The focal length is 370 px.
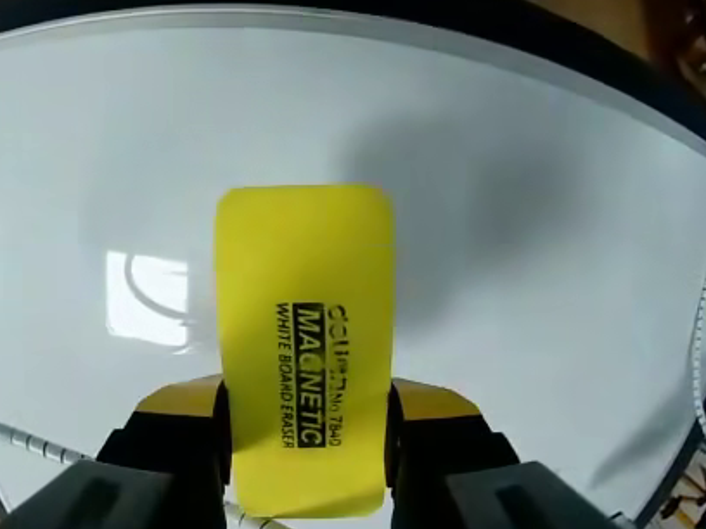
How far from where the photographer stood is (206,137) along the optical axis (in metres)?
0.178

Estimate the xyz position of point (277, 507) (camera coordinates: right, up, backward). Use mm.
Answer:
(-20, -75, -92)

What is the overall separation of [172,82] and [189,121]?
28 mm

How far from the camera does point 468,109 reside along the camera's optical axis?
189 mm

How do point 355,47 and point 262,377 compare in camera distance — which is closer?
point 262,377

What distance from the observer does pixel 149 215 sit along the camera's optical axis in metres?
0.183

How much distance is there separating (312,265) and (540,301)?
0.617 feet

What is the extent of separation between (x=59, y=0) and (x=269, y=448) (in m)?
0.305

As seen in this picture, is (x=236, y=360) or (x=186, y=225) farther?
(x=186, y=225)

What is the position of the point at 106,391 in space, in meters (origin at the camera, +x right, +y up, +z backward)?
(-0.167, -0.095, -0.201)

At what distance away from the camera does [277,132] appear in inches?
7.16

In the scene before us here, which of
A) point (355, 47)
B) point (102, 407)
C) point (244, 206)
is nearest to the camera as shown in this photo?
point (244, 206)

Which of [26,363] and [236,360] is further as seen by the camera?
[26,363]

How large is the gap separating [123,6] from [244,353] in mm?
228

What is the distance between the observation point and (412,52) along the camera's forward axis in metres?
0.180

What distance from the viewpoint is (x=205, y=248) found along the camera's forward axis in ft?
0.624

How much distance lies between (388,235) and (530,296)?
0.166 meters

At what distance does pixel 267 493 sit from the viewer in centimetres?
9.2

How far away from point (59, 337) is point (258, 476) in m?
0.202

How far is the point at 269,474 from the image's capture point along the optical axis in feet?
0.301

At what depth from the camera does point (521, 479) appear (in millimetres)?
55

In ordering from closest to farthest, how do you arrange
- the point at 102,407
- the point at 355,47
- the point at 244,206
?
the point at 244,206
the point at 355,47
the point at 102,407

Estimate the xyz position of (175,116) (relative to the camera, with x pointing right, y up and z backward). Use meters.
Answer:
(-0.098, 0.082, -0.174)
